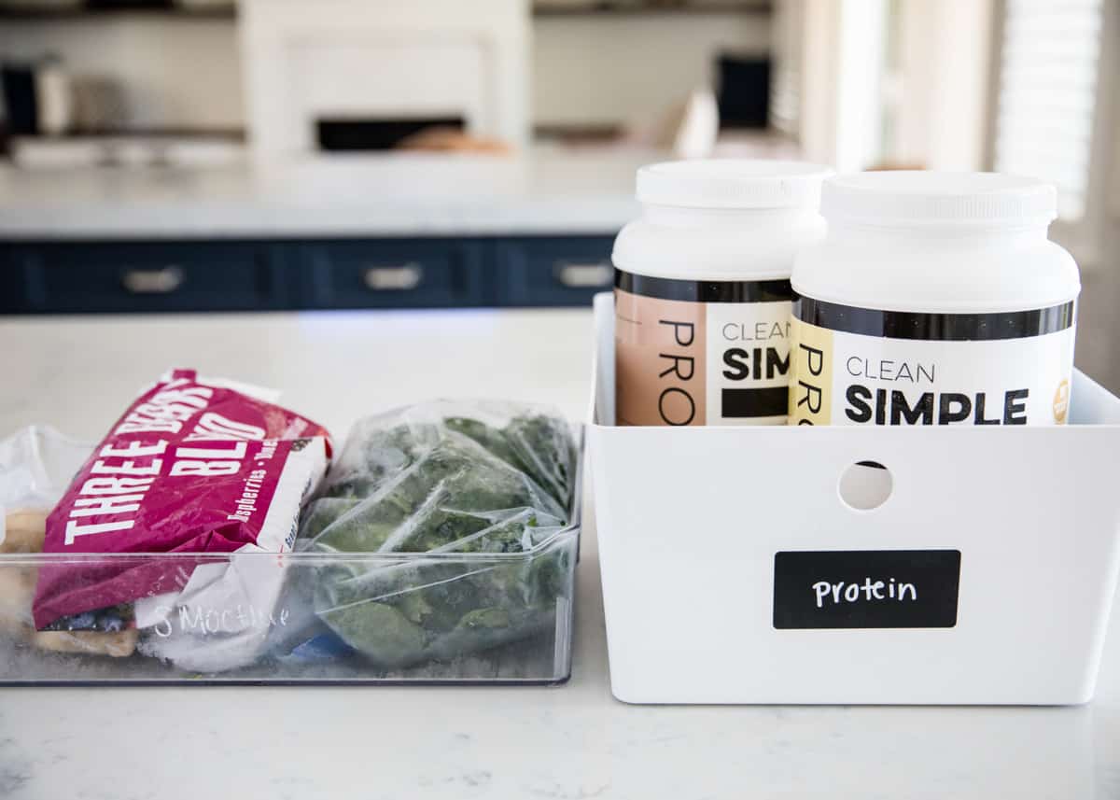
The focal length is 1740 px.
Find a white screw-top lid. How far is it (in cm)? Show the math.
Pixel: (937, 200)
Edge pixels: (821, 197), (1057, 200)
Size in the image = √((1057 - 821)² + (200 - 197)²) = 236 px
Physical size ≈ 11.5 cm
Distance = focal length · physical size / size in the image = 1740 · 11.5 / 236 = 84.8 cm
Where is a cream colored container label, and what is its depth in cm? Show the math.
Pixel: (929, 368)
Edge pixels: (791, 368), (1071, 368)
Size in the image = 1071 - 791 = 280 px
Physical size ≈ 13.8 cm
Distance = focal length · physical size / size in the image = 1740 · 13.8 / 280 = 85.8 cm
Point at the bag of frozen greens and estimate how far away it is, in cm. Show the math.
Pixel: (444, 529)
Edge pixels: (335, 632), (561, 419)
Size in the image = √((561 - 335)² + (632 - 419)²) = 311 px
Physical size ≈ 16.7 cm
Distance = focal length · physical size / size in the image = 1740 · 16.7 / 311 = 93.4 cm
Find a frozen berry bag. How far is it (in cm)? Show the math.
Pixel: (184, 509)
Edge pixels: (103, 627), (269, 399)
Size in the image = √((269 - 103)² + (627 - 399)²) = 282 px
Physical size ≈ 15.3 cm
Distance = focal length · physical size / size in the image = 1740 · 15.3 / 282 = 94.4 cm
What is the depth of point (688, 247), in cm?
94.3
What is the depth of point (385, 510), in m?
0.951
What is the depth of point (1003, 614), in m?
0.888
